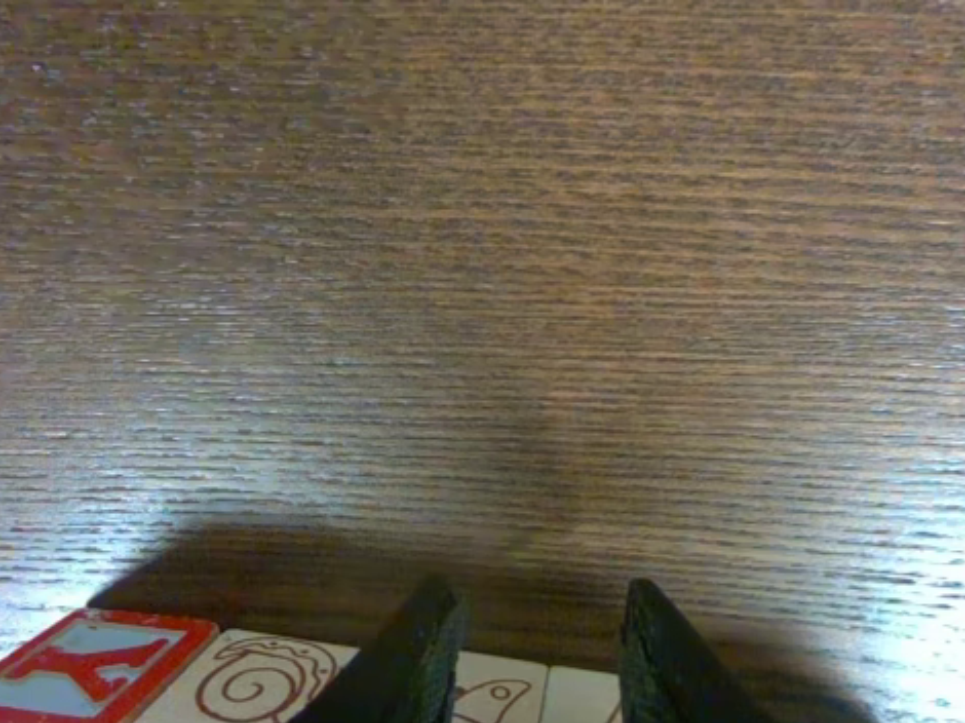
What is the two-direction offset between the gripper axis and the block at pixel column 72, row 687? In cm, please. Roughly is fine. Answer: 7 centimeters left and 2 centimeters down
